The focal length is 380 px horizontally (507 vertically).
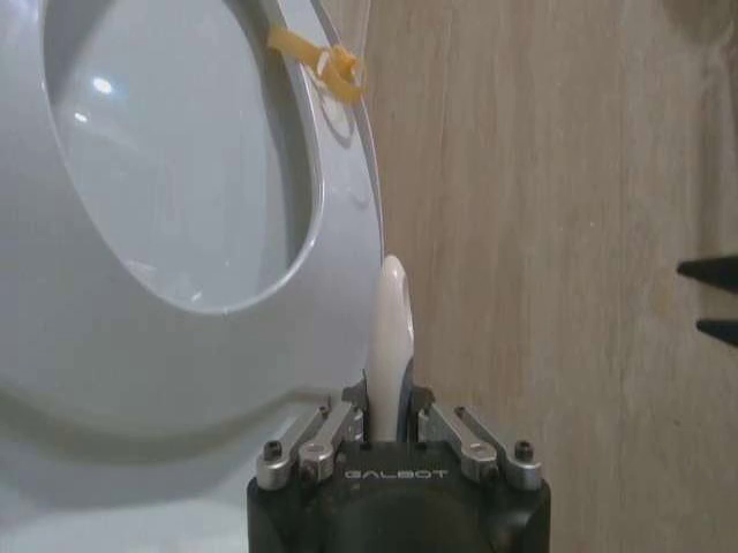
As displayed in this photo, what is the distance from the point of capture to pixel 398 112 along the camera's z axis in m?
0.828

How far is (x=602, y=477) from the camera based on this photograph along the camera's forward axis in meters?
0.444

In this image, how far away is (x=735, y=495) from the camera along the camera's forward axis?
37.0 cm

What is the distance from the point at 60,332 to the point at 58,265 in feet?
0.087

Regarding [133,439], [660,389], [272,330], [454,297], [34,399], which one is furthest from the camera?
[454,297]

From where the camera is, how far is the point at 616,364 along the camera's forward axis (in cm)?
46.1

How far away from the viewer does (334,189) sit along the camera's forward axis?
0.361m

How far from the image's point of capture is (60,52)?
0.267 m

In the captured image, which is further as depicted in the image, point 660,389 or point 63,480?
point 660,389

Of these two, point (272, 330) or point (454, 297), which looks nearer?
point (272, 330)

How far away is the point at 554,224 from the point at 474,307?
0.153 meters

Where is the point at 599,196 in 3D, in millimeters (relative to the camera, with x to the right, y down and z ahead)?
(323, -92, 520)

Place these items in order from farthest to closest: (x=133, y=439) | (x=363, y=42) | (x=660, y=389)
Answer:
(x=363, y=42)
(x=660, y=389)
(x=133, y=439)

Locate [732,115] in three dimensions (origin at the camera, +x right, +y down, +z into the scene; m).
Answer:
(0.432, -0.150, 0.437)

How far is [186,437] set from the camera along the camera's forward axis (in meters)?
0.260

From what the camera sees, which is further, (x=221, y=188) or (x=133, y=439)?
(x=221, y=188)

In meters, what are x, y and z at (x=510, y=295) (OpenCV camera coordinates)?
(0.217, 0.014, 0.575)

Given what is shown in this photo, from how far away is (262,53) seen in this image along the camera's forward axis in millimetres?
402

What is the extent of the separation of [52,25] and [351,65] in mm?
264

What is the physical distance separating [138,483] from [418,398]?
194 mm

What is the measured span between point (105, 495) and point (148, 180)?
0.587ft

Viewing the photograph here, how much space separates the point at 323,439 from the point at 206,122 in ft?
0.983

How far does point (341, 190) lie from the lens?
1.204 feet
